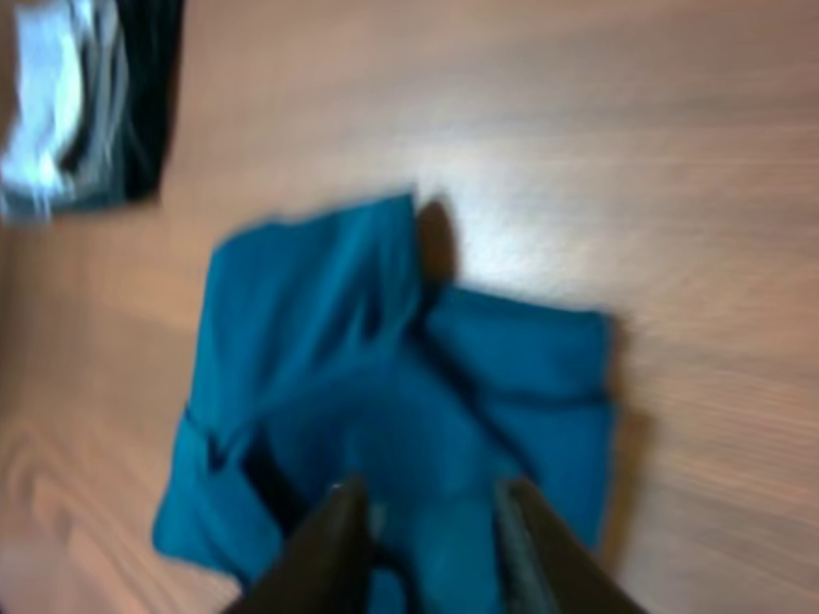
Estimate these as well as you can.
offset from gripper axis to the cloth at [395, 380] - Left 0.027 m, then down 0.106 m.
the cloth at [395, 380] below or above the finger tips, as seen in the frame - Above.
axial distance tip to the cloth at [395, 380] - 0.188 m.
